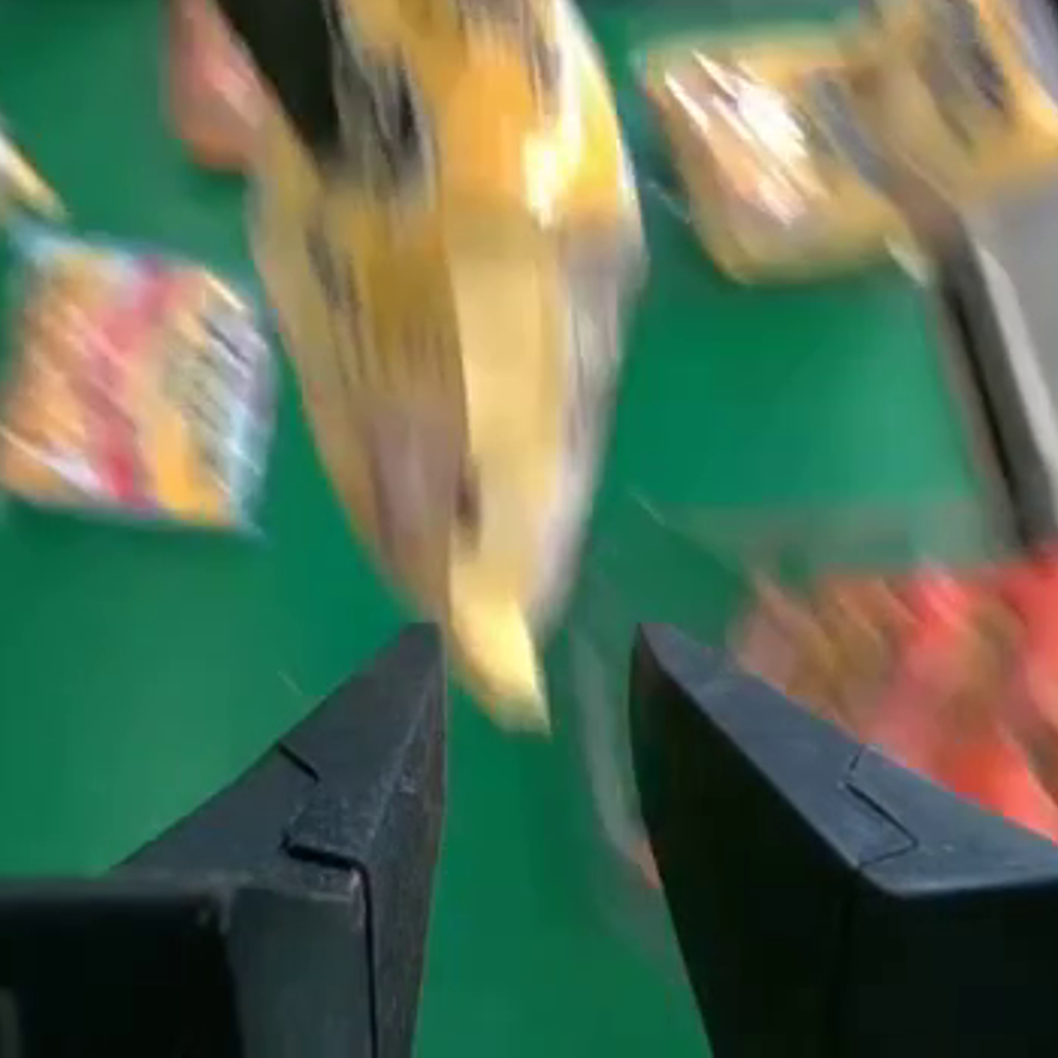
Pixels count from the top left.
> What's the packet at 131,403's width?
116 millimetres, roughly.
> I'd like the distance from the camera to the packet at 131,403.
It's 442 millimetres away.
